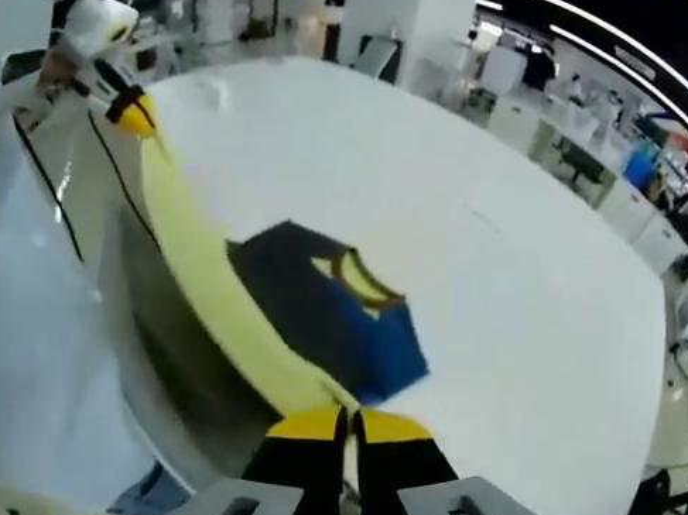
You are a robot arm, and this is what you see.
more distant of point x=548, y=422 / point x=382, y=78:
Point x=382, y=78
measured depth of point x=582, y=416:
32.9 cm
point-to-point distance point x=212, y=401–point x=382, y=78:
292.3 cm
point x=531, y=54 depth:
297.5 cm
